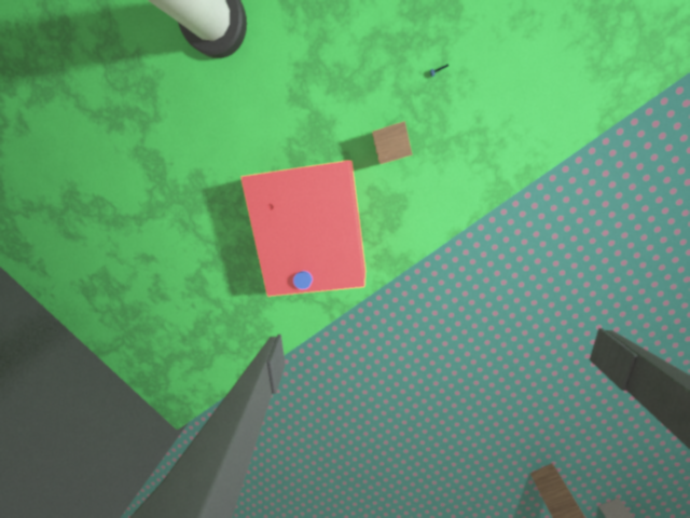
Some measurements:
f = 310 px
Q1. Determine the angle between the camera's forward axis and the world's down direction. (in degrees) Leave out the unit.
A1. 18

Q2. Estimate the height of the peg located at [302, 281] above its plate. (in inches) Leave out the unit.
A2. 0.4

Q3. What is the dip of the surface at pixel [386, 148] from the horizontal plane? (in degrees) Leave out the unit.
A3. 0

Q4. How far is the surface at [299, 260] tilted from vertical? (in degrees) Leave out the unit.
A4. 90

